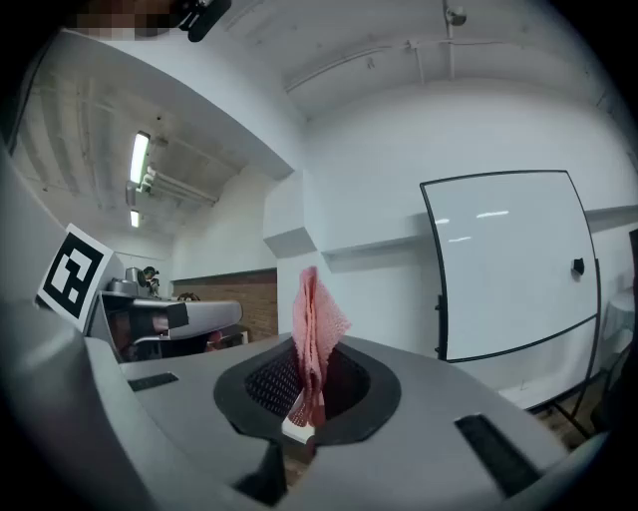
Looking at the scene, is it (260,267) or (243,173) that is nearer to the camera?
(260,267)

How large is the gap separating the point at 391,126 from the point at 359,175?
57.2cm

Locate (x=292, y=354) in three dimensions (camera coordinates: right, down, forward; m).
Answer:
(-0.016, 0.063, 0.085)

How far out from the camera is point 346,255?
1148 millimetres

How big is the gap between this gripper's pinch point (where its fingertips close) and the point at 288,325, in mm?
1125

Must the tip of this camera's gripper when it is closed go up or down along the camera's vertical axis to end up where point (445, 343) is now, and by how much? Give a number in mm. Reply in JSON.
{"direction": "down", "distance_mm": 342}

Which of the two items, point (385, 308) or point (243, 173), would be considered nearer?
point (385, 308)

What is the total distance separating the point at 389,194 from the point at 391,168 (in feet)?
0.72

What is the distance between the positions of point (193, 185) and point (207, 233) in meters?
1.00

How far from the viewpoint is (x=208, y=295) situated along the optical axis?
2245 mm

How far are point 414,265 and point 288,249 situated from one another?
91.1 cm

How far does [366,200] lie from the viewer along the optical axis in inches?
38.09

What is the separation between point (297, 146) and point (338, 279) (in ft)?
4.12

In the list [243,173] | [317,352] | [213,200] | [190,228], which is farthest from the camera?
[190,228]

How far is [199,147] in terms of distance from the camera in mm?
1464

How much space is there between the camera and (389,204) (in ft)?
2.91

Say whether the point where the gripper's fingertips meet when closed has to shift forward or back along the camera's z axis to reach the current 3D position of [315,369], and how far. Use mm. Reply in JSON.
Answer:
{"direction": "back", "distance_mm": 23}

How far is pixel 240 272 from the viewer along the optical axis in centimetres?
170.3

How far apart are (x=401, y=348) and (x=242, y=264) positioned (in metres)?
1.69

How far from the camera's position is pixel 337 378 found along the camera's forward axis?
78 millimetres

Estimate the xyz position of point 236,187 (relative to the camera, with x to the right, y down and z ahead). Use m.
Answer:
(-1.264, -1.089, 2.057)

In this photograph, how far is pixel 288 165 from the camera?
106.3 cm

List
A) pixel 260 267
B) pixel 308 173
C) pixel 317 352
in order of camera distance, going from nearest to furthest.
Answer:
pixel 317 352
pixel 308 173
pixel 260 267

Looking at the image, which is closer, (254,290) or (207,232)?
(254,290)

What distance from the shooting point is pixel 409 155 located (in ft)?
2.81

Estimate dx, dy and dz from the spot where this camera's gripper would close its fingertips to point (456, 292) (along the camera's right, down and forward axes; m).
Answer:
(0.635, 0.111, 0.421)

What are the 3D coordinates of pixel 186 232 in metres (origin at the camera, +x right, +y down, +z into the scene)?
(-3.420, -0.648, 3.170)
